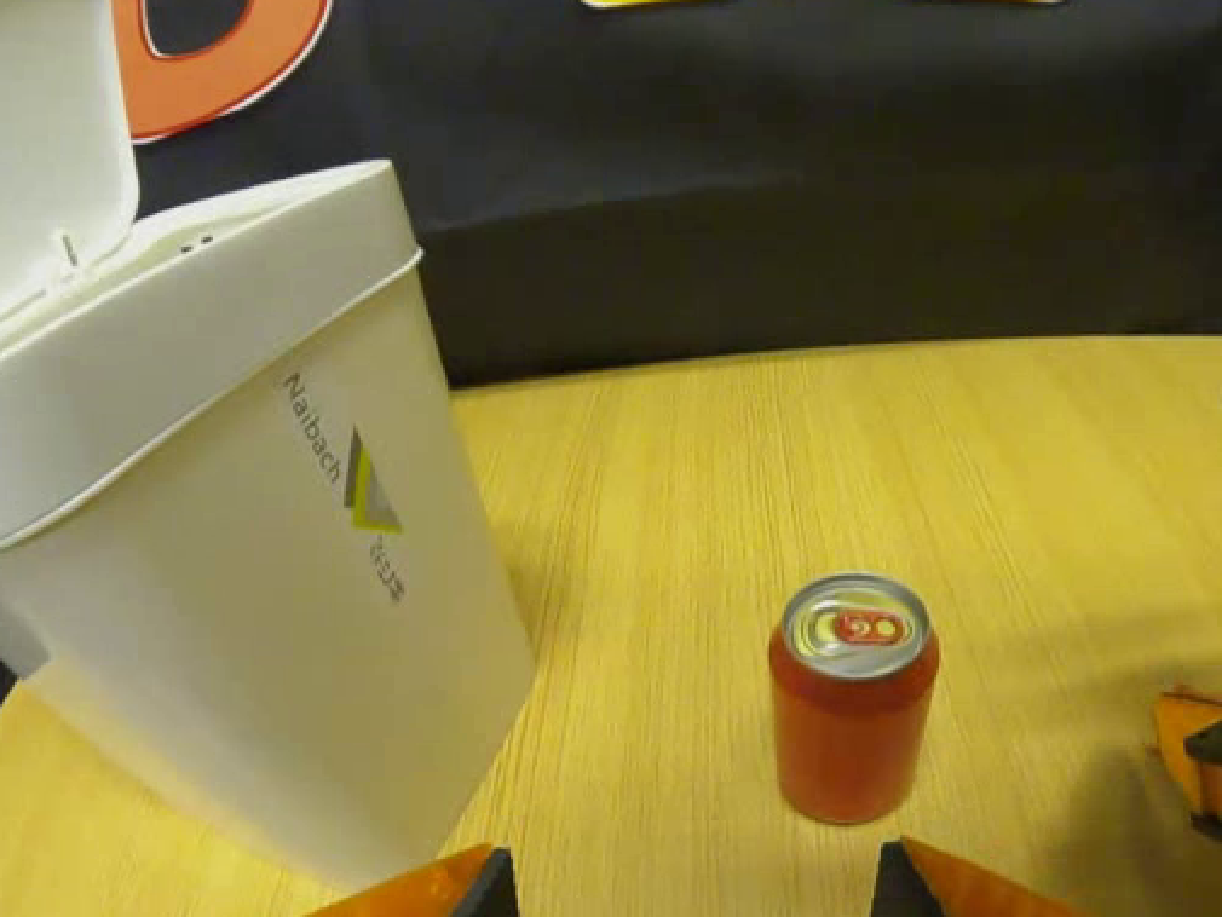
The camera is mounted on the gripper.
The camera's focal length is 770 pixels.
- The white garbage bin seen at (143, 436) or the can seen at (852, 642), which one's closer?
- The white garbage bin
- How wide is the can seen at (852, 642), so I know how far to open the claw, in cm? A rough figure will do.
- 5 cm
